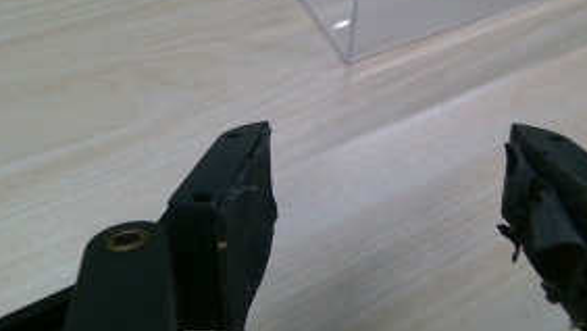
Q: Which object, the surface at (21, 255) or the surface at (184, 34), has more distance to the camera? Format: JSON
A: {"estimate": "surface at (184, 34)"}
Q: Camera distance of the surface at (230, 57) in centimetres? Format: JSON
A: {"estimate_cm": 19.0}
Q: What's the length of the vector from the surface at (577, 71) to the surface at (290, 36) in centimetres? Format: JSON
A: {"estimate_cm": 12.7}
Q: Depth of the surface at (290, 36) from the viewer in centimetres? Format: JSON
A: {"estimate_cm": 19.6}
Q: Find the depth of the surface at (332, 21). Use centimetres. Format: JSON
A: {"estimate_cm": 19.9}
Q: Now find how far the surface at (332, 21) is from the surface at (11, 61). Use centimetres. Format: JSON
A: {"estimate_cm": 13.1}
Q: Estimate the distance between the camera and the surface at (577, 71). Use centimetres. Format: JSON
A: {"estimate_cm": 18.1}
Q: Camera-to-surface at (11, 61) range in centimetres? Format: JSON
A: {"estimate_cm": 19.2}
